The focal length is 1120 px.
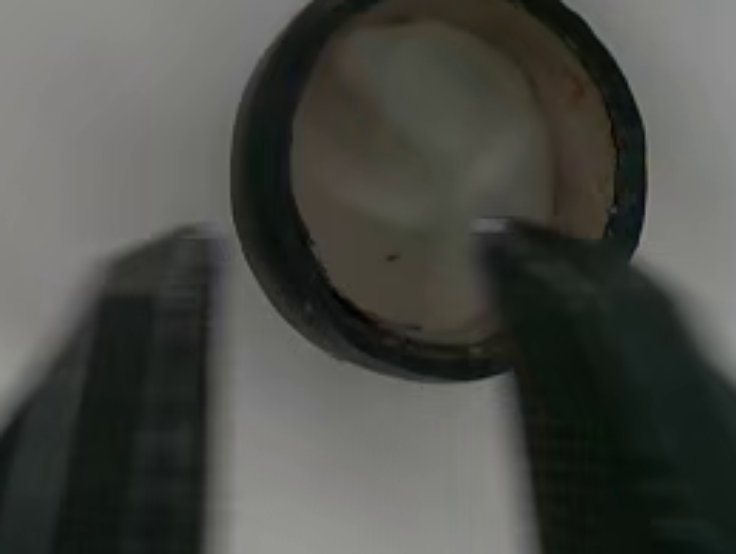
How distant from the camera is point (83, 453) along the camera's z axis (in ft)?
0.22

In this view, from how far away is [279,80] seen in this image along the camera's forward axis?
105 millimetres

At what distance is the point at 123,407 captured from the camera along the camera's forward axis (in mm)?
71

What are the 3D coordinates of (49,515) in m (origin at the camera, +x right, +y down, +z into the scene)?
(-0.019, 0.014, 0.065)

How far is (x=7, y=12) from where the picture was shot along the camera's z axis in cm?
10.6

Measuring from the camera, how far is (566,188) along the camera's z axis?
120 millimetres

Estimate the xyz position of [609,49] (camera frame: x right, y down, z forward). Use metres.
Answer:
(0.027, -0.025, 0.125)

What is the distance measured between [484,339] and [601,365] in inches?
1.27

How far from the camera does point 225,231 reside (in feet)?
0.36

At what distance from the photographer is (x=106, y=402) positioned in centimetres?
7.2

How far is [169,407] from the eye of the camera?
7.2cm

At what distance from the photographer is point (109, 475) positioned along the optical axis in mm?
67

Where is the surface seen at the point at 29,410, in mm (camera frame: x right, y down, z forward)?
(-22, 9, 71)
